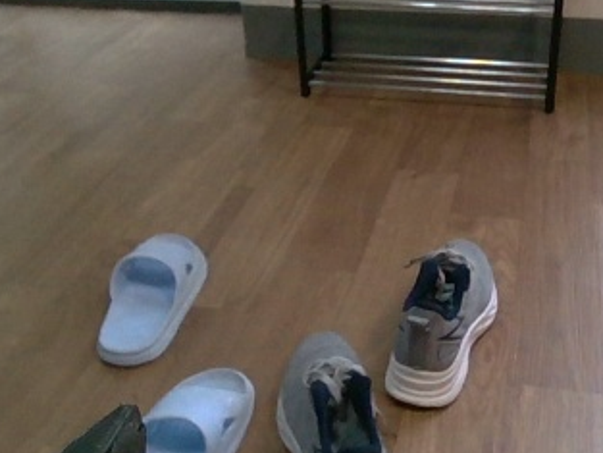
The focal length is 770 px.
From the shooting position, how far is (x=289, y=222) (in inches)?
46.73

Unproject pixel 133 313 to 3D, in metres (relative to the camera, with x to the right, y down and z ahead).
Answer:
(-0.197, 0.105, 0.945)

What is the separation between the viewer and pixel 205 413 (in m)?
0.76

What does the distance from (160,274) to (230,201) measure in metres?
0.31

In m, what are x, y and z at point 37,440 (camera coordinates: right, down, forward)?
(-0.272, 0.224, 0.827)

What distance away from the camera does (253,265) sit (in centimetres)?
108.8

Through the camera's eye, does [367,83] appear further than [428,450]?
Yes

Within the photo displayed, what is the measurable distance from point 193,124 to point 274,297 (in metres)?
0.62

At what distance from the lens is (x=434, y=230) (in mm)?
1144

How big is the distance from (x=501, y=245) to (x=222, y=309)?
0.41m

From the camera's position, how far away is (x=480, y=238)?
1110 mm

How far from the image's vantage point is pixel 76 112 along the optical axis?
1.62 meters

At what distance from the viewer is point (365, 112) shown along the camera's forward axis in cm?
154.7

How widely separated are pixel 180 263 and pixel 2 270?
285 mm

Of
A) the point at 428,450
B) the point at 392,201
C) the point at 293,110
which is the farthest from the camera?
the point at 293,110

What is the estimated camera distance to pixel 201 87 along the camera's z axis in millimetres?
1710

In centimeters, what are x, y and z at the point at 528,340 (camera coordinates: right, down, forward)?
(27.5, 13.8, 89.8)

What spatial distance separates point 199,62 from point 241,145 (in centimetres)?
48.1

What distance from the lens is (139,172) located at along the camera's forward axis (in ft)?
4.49

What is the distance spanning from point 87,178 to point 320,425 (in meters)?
0.83

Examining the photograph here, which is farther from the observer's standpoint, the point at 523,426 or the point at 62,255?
the point at 62,255

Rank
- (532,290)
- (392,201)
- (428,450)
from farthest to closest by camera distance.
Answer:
(392,201) > (532,290) > (428,450)

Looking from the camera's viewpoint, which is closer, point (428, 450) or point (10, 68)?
point (428, 450)
